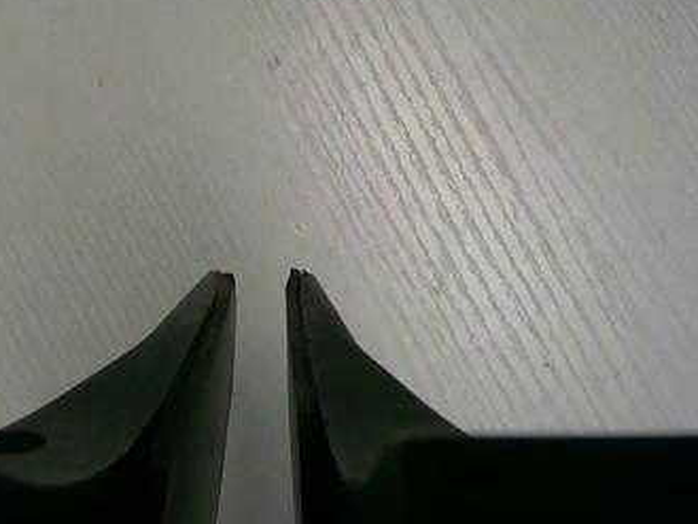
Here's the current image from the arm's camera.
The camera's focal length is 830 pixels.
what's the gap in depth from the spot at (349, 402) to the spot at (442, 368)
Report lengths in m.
0.151m.
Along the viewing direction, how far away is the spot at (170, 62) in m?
0.245m.
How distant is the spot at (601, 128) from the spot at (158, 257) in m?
0.135m.
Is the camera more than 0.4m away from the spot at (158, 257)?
No.
